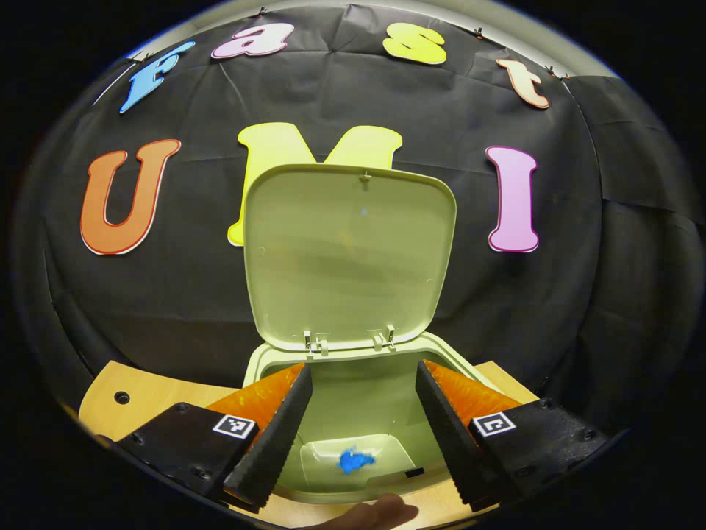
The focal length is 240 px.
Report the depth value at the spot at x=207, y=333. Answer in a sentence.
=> Along the camera's viewing axis, the spot at x=207, y=333 is 380 mm out.
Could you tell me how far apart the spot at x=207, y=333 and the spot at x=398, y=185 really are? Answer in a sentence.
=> The straight-line distance between the spot at x=207, y=333 and the spot at x=398, y=185 is 444 mm.
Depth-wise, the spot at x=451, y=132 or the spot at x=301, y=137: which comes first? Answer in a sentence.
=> Of the spot at x=451, y=132 and the spot at x=301, y=137, nearest the camera position is the spot at x=301, y=137.
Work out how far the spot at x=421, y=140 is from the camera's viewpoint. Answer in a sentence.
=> The z-distance from the camera to the spot at x=421, y=140 is 437 mm.
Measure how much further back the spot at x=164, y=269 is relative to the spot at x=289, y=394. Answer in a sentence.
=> The distance from the camera to the spot at x=164, y=269 exceeds that to the spot at x=289, y=394 by 238 mm.
